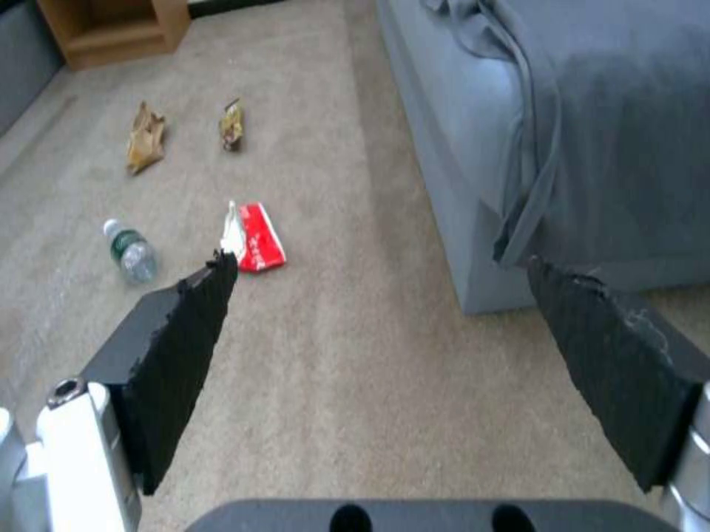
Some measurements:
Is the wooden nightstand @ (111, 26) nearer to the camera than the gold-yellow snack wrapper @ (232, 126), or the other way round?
It looks like the gold-yellow snack wrapper is nearer.

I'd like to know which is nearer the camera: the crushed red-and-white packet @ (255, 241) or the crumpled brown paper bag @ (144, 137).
the crushed red-and-white packet

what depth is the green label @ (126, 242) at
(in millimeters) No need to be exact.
Roughly 655 mm.

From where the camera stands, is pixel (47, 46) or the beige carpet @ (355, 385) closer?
Should be the beige carpet @ (355, 385).

